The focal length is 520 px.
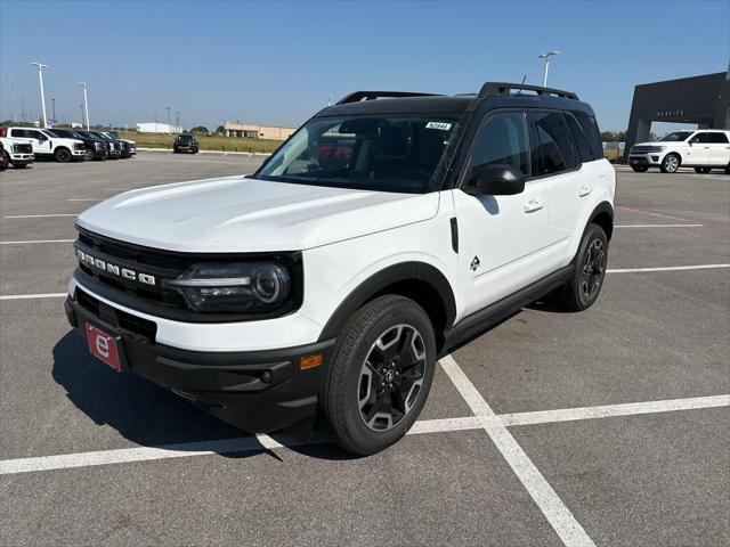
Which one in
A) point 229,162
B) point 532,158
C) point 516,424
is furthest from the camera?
point 229,162

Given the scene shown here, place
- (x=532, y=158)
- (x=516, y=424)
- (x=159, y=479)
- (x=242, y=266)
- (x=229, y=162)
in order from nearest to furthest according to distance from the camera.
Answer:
(x=242, y=266) < (x=159, y=479) < (x=516, y=424) < (x=532, y=158) < (x=229, y=162)

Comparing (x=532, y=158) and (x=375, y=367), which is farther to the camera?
(x=532, y=158)

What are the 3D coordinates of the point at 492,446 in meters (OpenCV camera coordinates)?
(0.71, 0.96, 2.90)

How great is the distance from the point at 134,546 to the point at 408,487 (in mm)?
1239

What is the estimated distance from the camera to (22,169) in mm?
22766

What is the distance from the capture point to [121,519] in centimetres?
233

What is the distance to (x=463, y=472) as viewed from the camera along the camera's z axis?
2.68 metres

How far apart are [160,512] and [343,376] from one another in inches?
40.7

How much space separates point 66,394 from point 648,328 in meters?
4.70

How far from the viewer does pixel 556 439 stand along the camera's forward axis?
2.98 m

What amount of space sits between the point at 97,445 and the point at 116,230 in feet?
4.06

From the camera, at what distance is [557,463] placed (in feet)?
9.07

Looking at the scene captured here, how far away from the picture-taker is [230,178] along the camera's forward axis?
4.10m

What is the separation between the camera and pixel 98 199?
12.9 meters

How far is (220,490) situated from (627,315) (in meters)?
4.18

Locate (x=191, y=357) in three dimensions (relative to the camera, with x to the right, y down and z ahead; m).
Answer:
(-0.72, 0.35, 2.17)

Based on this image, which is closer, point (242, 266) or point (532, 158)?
point (242, 266)

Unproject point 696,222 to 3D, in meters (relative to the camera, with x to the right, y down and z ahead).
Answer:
(6.90, -1.06, 10.91)

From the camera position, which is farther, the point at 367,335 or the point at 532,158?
the point at 532,158

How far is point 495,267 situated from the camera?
11.2 ft

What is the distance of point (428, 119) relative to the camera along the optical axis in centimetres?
336

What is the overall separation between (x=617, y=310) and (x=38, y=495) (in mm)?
4946
